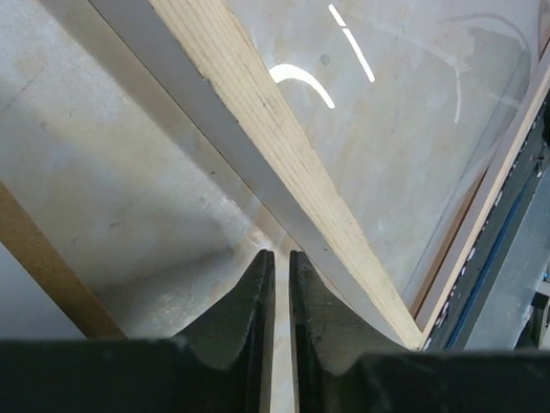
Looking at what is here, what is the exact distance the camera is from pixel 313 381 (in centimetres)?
7.1

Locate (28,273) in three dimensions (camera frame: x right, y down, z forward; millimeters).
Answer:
(-53, 14, 97)

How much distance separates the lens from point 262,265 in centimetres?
12.8

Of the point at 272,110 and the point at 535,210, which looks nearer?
the point at 272,110

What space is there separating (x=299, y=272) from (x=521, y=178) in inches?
16.85

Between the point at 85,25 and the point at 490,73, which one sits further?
the point at 490,73

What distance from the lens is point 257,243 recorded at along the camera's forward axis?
0.16m

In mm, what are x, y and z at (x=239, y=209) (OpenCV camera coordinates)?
(-11, 1, 147)

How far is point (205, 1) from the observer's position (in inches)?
3.50

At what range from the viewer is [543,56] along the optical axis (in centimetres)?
37.8

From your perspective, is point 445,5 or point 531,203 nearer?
point 445,5

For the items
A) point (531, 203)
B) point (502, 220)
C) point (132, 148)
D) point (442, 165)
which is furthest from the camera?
point (531, 203)

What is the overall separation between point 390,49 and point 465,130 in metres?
0.13

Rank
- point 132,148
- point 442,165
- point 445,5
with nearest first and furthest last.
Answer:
point 132,148
point 445,5
point 442,165

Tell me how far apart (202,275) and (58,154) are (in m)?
0.06

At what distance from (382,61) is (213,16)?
116mm

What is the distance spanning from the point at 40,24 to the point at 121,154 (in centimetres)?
3.2

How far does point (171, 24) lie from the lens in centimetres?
8.5

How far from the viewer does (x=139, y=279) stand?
12.4cm

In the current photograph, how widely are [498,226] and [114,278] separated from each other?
1.410 ft

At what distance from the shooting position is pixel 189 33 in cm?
8.8

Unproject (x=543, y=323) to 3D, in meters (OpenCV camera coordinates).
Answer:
(0.546, 0.238, 0.908)

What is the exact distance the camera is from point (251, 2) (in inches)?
4.94
